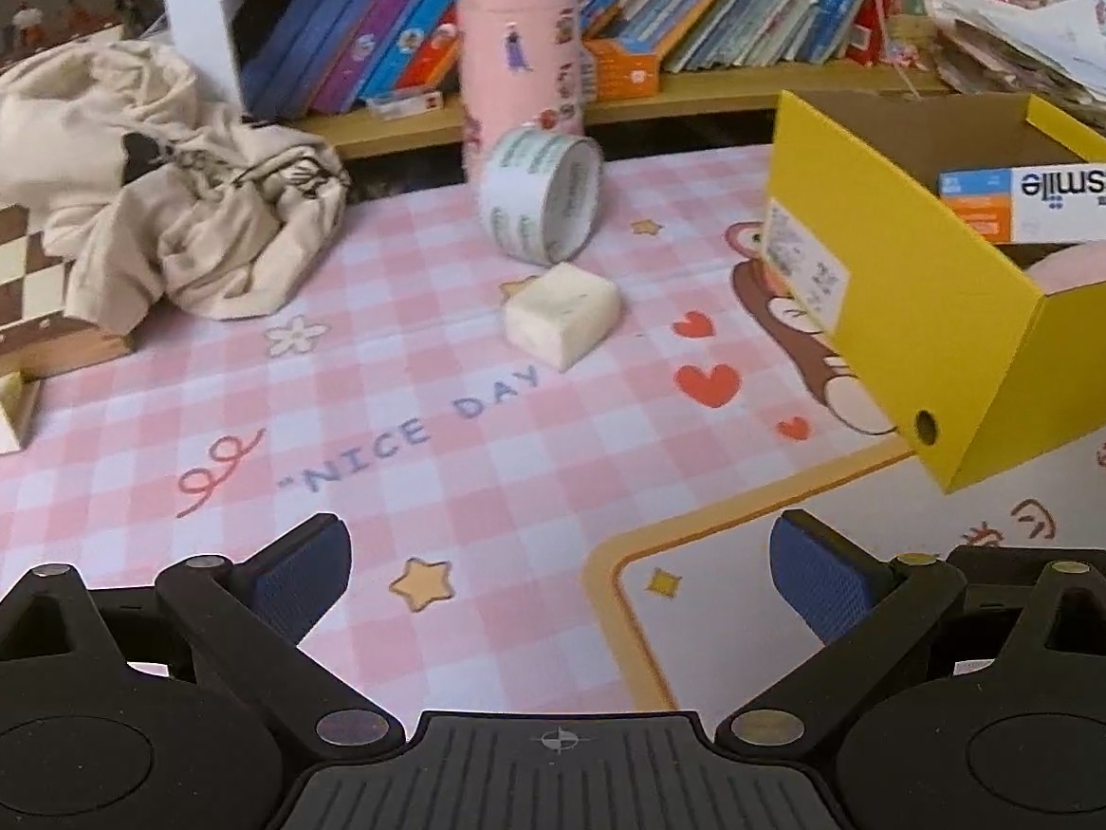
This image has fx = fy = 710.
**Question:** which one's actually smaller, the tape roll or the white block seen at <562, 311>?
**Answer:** white block

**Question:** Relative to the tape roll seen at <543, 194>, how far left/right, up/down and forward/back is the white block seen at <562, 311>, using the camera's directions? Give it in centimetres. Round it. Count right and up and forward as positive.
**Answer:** (1, -7, -2)

